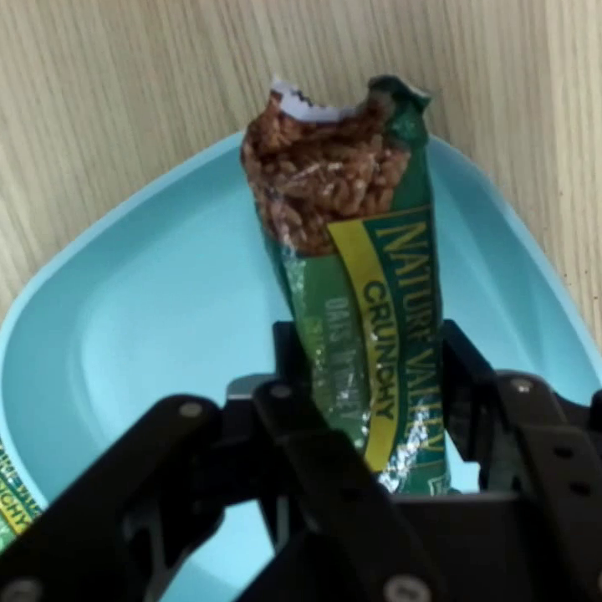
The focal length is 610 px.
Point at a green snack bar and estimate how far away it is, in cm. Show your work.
Position in the image: (333, 160)
Opposite edges: (284, 292), (438, 283)
Span in the image = √((438 - 284)² + (292 - 283)²) = 154 px
Real span ≈ 3.6 cm
Depth = focal length × real span / span in the image = 610 × 3.6 / 154 = 14.3 cm
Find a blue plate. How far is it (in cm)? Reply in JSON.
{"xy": [139, 320], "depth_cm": 22.4}
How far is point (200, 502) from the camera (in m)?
0.118
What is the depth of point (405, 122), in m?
0.130
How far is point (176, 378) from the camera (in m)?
0.230
